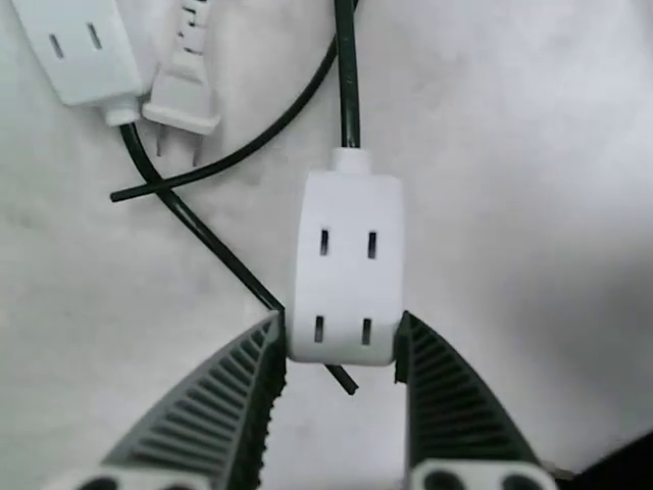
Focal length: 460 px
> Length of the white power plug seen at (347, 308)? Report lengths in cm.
5.5
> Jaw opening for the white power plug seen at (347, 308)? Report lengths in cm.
2.6
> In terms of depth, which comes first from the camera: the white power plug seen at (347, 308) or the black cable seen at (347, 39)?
white power plug
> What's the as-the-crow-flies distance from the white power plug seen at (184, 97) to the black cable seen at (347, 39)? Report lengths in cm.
5.4
